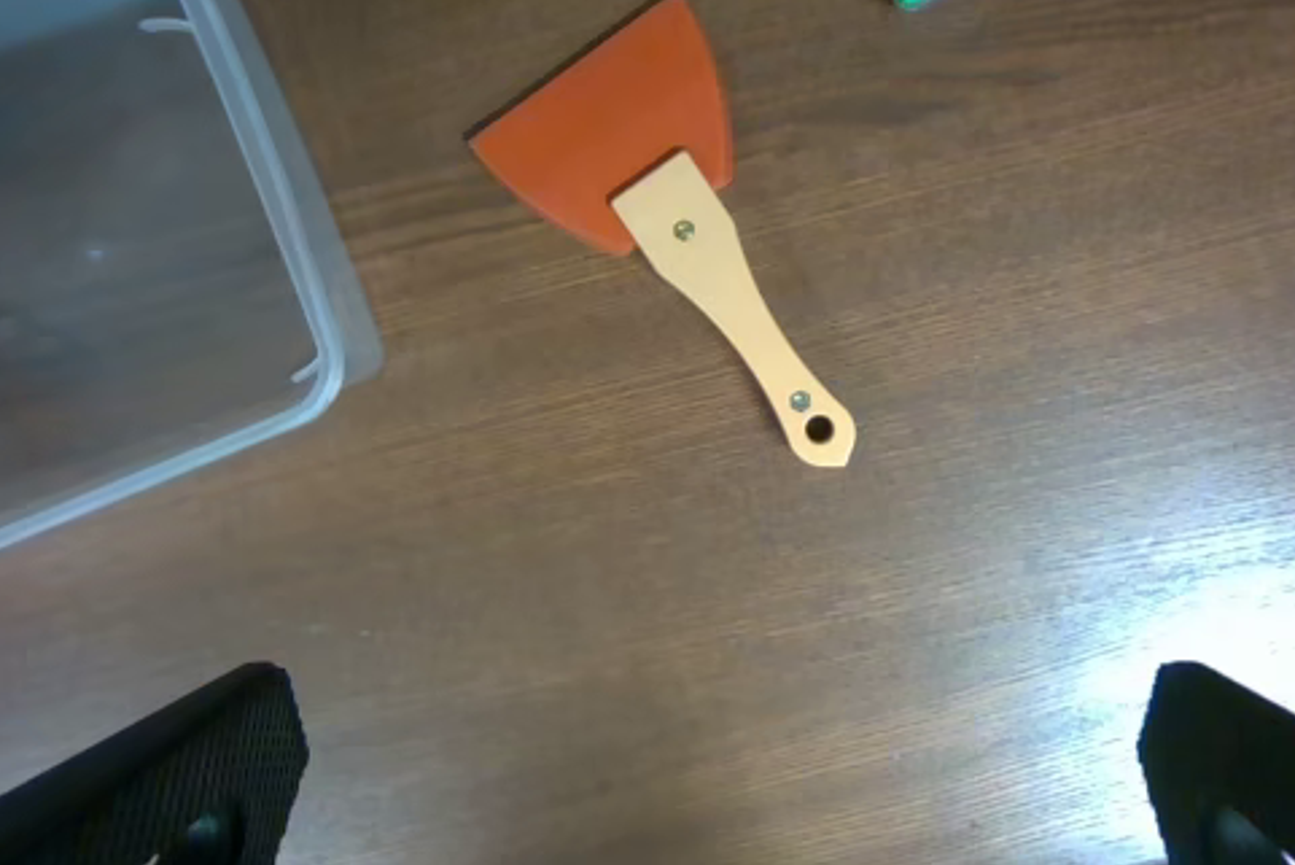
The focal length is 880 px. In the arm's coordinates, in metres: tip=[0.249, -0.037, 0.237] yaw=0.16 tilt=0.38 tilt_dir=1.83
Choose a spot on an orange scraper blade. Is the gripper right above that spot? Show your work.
Orange scraper blade: pixel (628, 109)
Where the gripper would land: (737, 445)
Gap right in the picture ≈ -0.041 m
Gap up in the picture ≈ 0.127 m
Picture right, in the arm's axes = (cos(yaw), sin(yaw)) = (cos(0.16), sin(0.16)) = (0.987, 0.159)
Picture up, in the arm's axes = (-sin(yaw), cos(yaw)) = (-0.159, 0.987)
Move = gap right · picture right + gap up · picture up = -0.041 · (0.987, 0.159) + 0.127 · (-0.159, 0.987) = (-0.061, 0.119) m
Target = tip + move = (0.249, -0.037) + (-0.061, 0.119) = (0.188, 0.082) m
Distance to move = √((-0.061)² + 0.119²) = 0.134 m
Lined up (within 0.02 m)? 0.134 ≥ 0.02, so no
